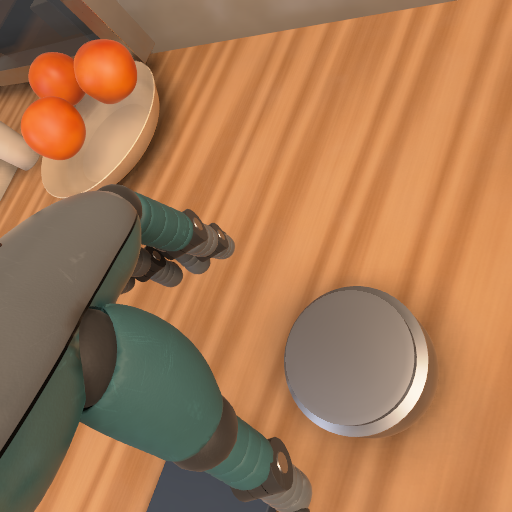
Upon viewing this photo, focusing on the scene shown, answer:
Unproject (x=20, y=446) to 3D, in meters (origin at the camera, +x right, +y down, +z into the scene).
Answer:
(-0.038, 0.031, 0.070)

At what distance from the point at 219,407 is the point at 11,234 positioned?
0.232 feet

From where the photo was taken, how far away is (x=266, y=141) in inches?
21.65

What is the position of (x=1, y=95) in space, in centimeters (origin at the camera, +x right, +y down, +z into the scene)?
(-66.9, -42.2, 112.5)

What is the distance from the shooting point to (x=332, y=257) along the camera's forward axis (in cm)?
43.8

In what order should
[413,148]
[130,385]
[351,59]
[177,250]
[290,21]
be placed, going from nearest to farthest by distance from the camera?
[130,385] → [177,250] → [413,148] → [351,59] → [290,21]

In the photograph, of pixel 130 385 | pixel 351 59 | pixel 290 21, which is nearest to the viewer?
pixel 130 385

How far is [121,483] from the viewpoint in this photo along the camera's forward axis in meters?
0.470

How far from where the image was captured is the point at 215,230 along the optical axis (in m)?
0.203

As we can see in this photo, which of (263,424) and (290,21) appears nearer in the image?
(263,424)

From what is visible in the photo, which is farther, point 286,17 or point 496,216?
point 286,17

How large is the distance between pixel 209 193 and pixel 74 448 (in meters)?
0.360

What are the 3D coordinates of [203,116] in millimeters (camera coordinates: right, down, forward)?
(-78, -208, 638)

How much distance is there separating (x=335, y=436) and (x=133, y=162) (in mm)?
474

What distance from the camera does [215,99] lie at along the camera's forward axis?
63.9cm

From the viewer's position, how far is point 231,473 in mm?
128

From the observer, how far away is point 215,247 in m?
0.199

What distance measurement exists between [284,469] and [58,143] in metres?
0.574

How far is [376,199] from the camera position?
17.18 inches

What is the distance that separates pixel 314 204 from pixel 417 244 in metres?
0.124

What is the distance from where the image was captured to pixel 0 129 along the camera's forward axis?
804 millimetres

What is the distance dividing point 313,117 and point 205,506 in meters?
0.433

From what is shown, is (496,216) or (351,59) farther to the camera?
(351,59)
